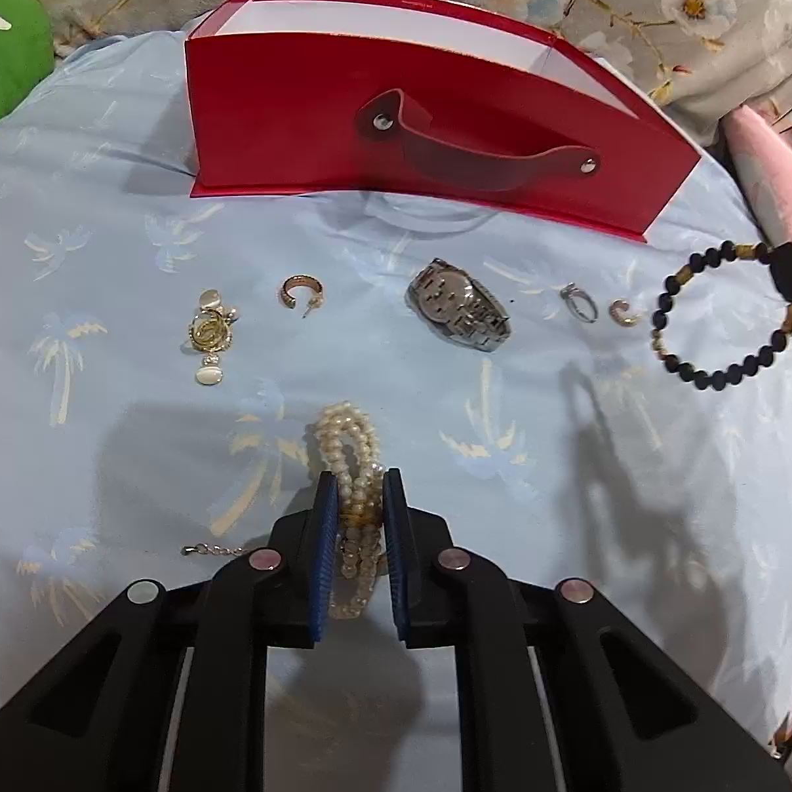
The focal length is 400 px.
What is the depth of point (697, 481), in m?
0.152
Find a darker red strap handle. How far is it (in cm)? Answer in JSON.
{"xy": [482, 161], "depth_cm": 15.8}
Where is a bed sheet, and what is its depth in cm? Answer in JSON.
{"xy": [30, 449], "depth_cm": 11.9}
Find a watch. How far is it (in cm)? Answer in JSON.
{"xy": [457, 313], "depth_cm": 16.4}
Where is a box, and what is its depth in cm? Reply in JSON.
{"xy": [292, 128], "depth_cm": 17.1}
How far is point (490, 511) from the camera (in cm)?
13.5
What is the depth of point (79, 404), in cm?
13.1
